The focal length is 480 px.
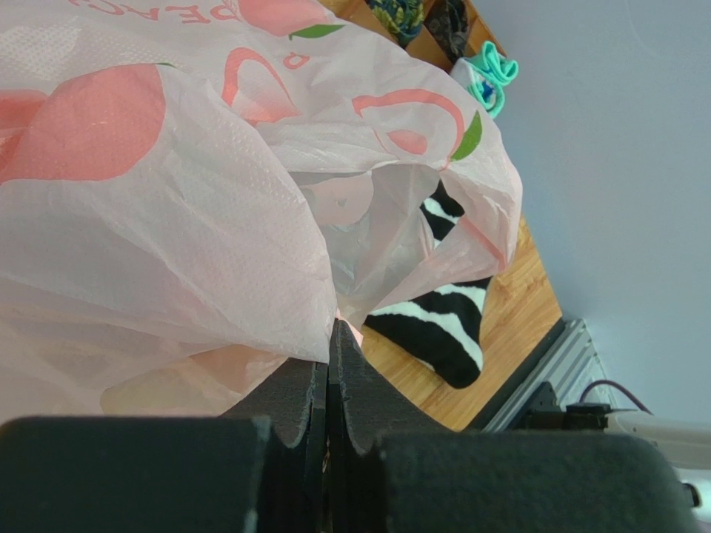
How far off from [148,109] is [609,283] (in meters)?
0.89

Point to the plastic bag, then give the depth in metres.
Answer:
(128,223), 0.105 metres

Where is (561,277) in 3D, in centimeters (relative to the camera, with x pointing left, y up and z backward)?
(-37.4, -2.0, -89.6)

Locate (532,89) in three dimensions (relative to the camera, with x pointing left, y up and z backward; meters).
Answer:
(-0.300, 0.300, -0.831)

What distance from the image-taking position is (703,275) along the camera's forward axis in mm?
763

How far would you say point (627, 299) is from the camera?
2.763ft

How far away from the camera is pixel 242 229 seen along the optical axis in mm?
111

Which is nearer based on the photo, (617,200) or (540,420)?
(540,420)

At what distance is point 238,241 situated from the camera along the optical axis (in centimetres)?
11.0

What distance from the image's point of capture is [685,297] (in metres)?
0.79

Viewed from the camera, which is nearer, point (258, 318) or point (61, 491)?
point (61, 491)

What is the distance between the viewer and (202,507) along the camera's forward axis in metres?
0.03

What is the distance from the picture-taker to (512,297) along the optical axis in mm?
774

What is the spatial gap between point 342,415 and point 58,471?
5.5 centimetres

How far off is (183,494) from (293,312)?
0.08 metres

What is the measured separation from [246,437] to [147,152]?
0.09 meters

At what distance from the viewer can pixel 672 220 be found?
0.77 metres
